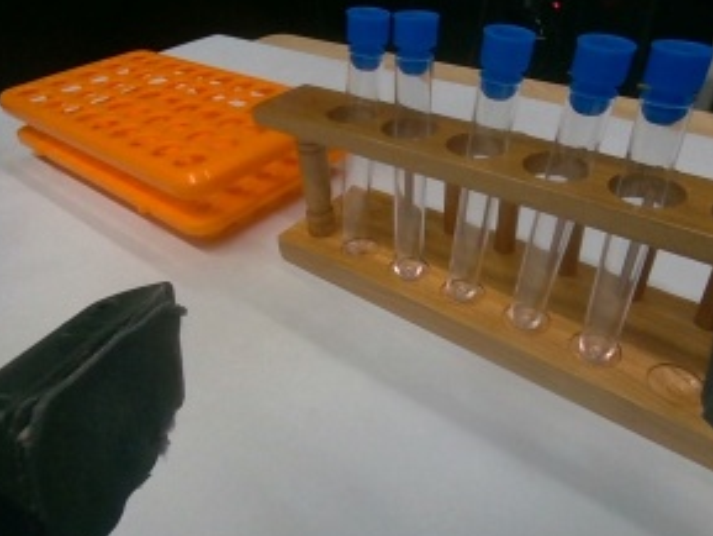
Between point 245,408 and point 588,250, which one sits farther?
point 588,250

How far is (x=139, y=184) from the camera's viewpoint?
31.9 centimetres

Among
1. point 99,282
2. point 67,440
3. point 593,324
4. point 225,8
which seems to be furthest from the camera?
point 225,8

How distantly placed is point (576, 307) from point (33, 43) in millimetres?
1216

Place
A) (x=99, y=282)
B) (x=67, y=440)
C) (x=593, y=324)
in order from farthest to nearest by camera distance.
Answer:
(x=99, y=282)
(x=593, y=324)
(x=67, y=440)

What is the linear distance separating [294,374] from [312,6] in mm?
1604

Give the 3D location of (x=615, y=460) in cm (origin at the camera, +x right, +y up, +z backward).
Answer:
(9.1, -6.8, -18.2)

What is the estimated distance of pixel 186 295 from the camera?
277 millimetres

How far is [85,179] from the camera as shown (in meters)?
0.391

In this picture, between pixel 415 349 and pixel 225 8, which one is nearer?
pixel 415 349

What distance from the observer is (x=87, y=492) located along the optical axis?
0.064 m

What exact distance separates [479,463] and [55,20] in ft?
4.135

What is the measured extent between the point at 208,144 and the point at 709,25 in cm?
211.3

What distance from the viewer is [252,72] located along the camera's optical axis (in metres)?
0.551

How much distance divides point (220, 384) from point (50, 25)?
1163mm

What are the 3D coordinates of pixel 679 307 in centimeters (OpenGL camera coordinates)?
(13.5, -1.7, -21.6)

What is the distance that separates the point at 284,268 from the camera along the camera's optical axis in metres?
0.287

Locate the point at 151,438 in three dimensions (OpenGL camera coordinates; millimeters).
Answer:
(-29, -24, -77)

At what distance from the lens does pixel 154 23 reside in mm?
1301

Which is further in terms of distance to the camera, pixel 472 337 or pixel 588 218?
pixel 472 337

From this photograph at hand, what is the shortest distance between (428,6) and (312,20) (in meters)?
0.355

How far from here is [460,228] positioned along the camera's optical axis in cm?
21.3

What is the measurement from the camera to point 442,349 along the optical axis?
0.759 ft
